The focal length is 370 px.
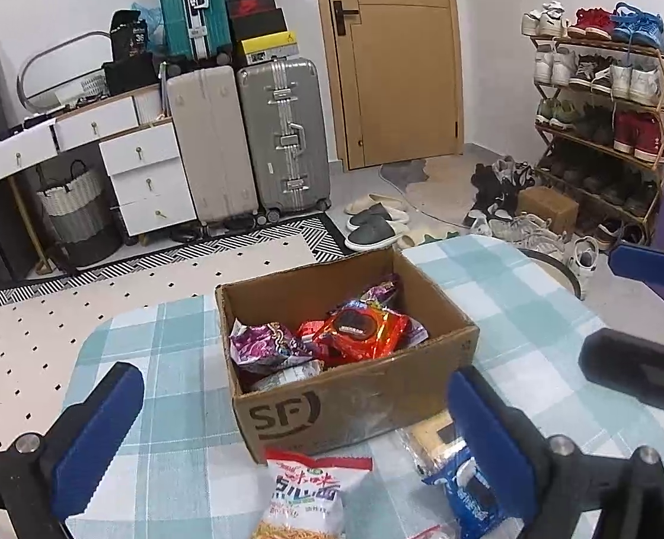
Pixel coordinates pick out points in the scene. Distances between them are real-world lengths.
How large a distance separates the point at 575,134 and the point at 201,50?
1.747 m

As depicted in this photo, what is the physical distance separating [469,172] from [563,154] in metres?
0.723

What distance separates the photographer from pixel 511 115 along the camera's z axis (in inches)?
79.97

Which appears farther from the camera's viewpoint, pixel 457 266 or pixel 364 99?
pixel 364 99

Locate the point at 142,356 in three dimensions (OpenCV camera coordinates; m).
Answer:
(-0.259, 0.123, 0.446)

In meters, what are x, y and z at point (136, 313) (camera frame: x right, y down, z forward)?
(-0.315, 0.073, 0.529)

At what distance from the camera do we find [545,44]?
51.26 inches

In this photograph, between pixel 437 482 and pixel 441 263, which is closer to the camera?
pixel 437 482

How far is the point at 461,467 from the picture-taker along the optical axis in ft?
0.841

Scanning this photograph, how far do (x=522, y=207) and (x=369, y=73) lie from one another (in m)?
1.269

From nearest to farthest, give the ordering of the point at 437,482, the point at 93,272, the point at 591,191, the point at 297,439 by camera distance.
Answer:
the point at 437,482, the point at 297,439, the point at 591,191, the point at 93,272

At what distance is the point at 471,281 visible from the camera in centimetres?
53.1

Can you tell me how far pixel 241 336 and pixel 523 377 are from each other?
1.055ft

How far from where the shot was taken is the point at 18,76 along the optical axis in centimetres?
127.7

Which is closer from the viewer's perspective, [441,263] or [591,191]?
[441,263]

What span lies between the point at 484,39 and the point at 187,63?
1.906 meters

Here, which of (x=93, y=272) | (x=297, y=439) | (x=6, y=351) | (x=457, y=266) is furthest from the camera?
(x=93, y=272)

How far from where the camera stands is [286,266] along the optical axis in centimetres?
143.3

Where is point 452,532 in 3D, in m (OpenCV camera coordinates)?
(0.110, 0.225, 0.242)

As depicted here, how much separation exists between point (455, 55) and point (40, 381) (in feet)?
9.792

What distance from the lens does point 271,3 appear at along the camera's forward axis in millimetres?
1398

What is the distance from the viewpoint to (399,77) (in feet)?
7.009

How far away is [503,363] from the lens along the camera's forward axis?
394 mm
